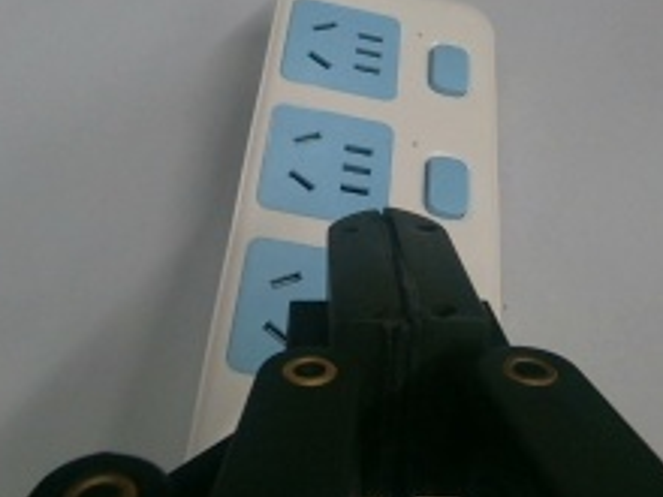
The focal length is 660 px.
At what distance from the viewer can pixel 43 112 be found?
199 millimetres

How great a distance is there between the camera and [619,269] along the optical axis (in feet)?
0.705

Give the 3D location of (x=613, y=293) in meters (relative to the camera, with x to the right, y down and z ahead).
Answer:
(0.090, 0.014, 0.211)

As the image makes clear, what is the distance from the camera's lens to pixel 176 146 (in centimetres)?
20.3

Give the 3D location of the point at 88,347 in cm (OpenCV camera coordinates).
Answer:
(-6.4, 2.6, 17.2)

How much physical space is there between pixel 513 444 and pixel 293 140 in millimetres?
126

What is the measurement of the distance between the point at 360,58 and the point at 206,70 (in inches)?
2.21

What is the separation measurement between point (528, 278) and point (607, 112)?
0.082 meters

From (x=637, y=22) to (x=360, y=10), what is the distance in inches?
5.38

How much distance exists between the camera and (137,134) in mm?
202

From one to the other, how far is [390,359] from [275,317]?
7.8 cm

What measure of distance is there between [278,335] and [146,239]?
5.9cm

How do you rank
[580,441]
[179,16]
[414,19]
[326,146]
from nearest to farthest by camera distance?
[580,441] → [326,146] → [414,19] → [179,16]

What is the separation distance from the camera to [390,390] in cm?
8.0

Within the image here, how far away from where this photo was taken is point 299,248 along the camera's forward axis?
164mm

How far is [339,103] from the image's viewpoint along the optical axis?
0.185 m

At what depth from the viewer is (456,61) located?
0.651 ft

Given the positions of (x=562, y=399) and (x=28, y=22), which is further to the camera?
(x=28, y=22)

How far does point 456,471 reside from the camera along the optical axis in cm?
8.1

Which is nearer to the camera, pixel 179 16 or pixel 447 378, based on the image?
pixel 447 378

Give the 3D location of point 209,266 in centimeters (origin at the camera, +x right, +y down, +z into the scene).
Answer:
(-3.5, 0.5, 18.9)

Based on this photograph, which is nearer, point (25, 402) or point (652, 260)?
point (25, 402)

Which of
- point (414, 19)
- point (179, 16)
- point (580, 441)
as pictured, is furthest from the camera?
point (179, 16)
